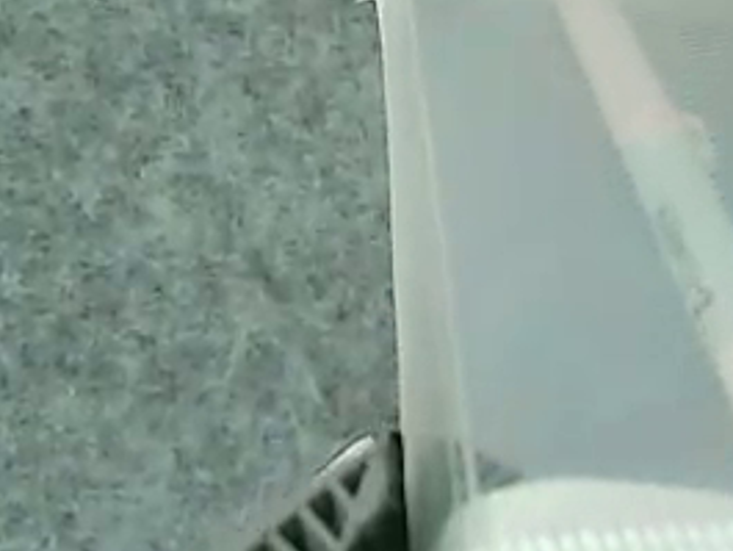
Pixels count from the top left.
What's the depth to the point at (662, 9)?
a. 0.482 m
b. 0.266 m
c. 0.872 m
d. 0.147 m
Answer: b. 0.266 m
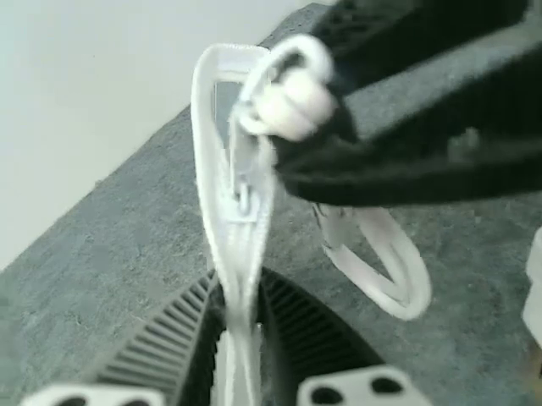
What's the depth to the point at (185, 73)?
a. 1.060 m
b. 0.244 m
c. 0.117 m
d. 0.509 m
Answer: d. 0.509 m
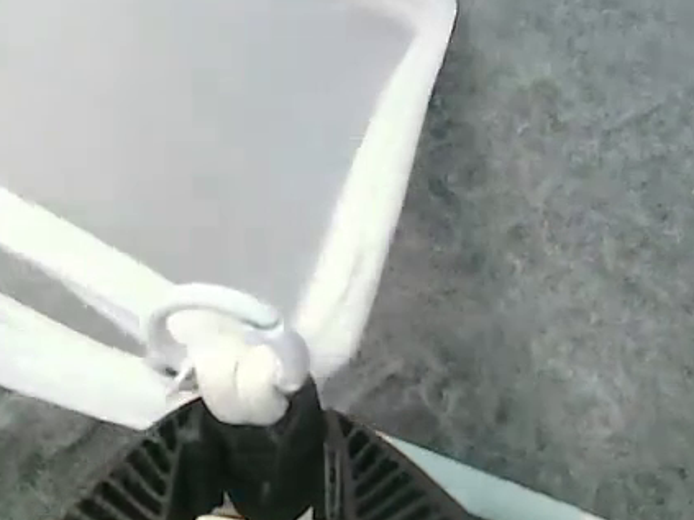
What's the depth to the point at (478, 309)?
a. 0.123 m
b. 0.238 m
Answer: b. 0.238 m
